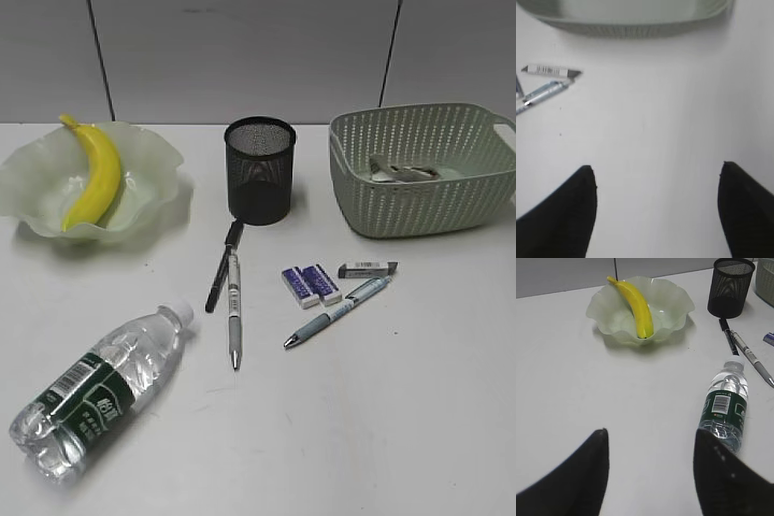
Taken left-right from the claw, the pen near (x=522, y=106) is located 16 centimeters to the left.
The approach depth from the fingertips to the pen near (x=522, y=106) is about 22 centimeters.
